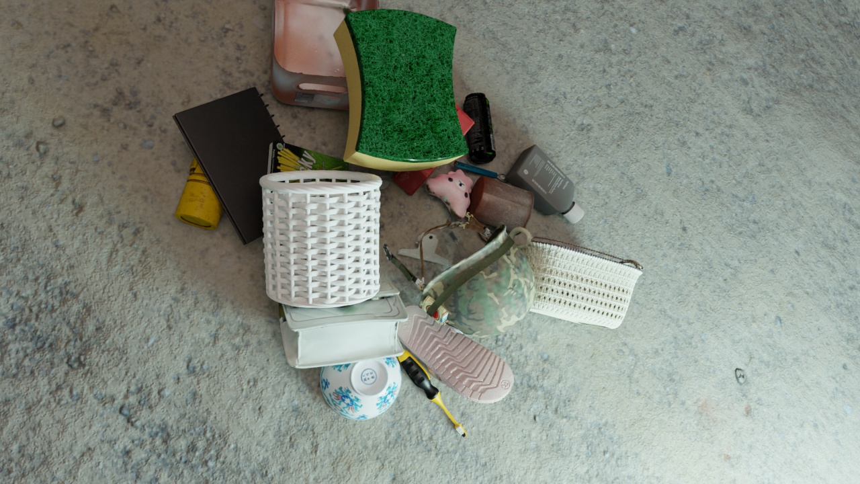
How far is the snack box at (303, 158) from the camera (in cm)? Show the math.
Edge pixels: (269, 164), (348, 164)
Physical size ~ 13.9 cm
Size in the image = 348 - 269 = 79 px
Focal length ~ 620 px
Distance from the camera = focal length * physical size / size in the image = 620 * 13.9 / 79 = 109.1 cm
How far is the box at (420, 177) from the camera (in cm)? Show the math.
Edge pixels: (467, 115), (400, 188)
Physical size ~ 18.6 cm
Size in the image = sqrt((467 - 400)**2 + (188 - 115)**2) = 99 px
Distance from the camera = focal length * physical size / size in the image = 620 * 18.6 / 99 = 116.5 cm
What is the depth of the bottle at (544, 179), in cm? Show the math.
Edge pixels: (517, 158), (579, 221)
Physical size ~ 18.0 cm
Size in the image = sqrt((579 - 517)**2 + (221 - 158)**2) = 88 px
Distance from the camera = focal length * physical size / size in the image = 620 * 18.0 / 88 = 126.8 cm
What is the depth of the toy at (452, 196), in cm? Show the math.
Edge pixels: (427, 179), (466, 214)
Physical size ~ 10.1 cm
Size in the image = sqrt((466 - 427)**2 + (214 - 179)**2) = 52 px
Distance from the camera = focal length * physical size / size in the image = 620 * 10.1 / 52 = 120.4 cm
